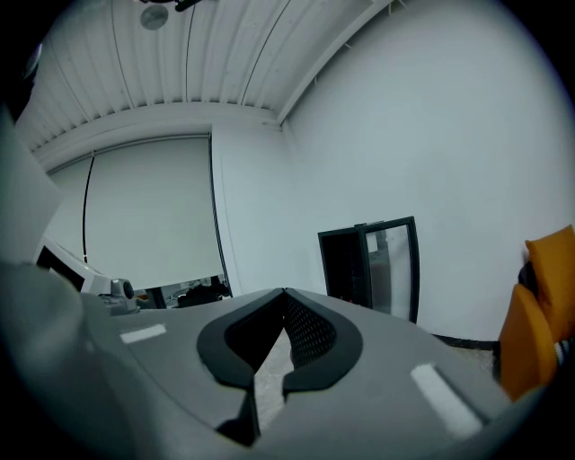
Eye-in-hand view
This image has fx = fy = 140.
Distance from the spot at pixel (x=265, y=197) to the spot at pixel (x=175, y=246)?
[A] 0.4 m [B] 1.1 m [C] 0.2 m [D] 0.7 m
=> [B]
the camera and the spot at pixel (x=175, y=246) more than 2 m apart?
[A] Yes [B] No
=> [B]
If I'm looking through this camera, how far away is the spot at pixel (x=216, y=189)?
[A] 1.3 m [B] 0.6 m [C] 0.9 m [D] 0.4 m
=> [A]
